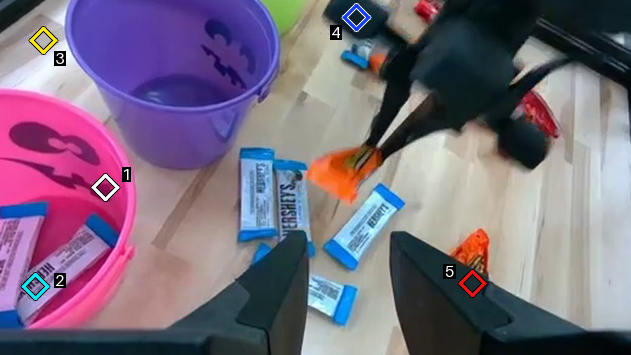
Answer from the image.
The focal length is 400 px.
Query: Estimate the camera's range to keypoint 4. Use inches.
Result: about 10.4 in
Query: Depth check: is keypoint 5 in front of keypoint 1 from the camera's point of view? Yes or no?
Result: yes
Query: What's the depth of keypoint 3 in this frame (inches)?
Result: about 14.8 in
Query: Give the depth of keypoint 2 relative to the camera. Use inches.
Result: about 10.6 in
